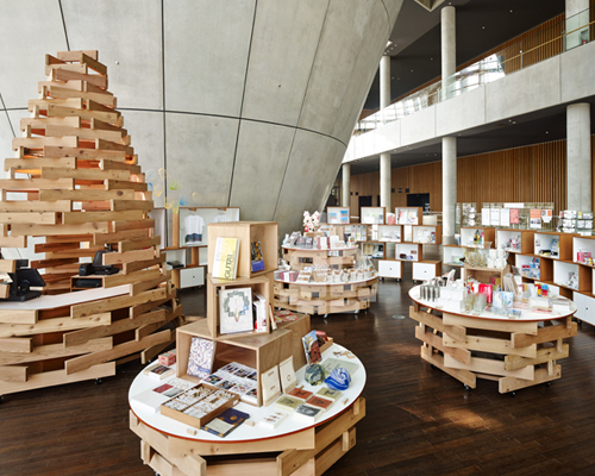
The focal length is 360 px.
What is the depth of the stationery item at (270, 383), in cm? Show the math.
Endpoints: (277, 365), (264, 406)
Actual size ≈ 28.7 cm
Apparent size = √((277 - 264)² + (406 - 365)²) = 43 px
Distance = focal length × actual size / apparent size = 360 × 28.7 / 43 = 240.3 cm
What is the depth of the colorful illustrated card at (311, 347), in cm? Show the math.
Endpoints: (308, 332), (315, 363)
Actual size ≈ 25.6 cm
Apparent size = √((315 - 308)² + (363 - 332)²) = 32 px
Distance = focal length × actual size / apparent size = 360 × 25.6 / 32 = 288.0 cm
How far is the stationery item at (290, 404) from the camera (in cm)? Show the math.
Endpoints: (277, 399), (298, 406)
Actual size ≈ 14.8 cm
Apparent size = √((298 - 277)² + (406 - 399)²) = 22 px
Distance = focal length × actual size / apparent size = 360 × 14.8 / 22 = 242.2 cm
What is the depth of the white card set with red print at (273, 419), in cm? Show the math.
Endpoints: (264, 426), (284, 411)
Actual size ≈ 15.4 cm
Apparent size = √((284 - 264)² + (426 - 411)²) = 25 px
Distance = focal length × actual size / apparent size = 360 × 15.4 / 25 = 221.8 cm
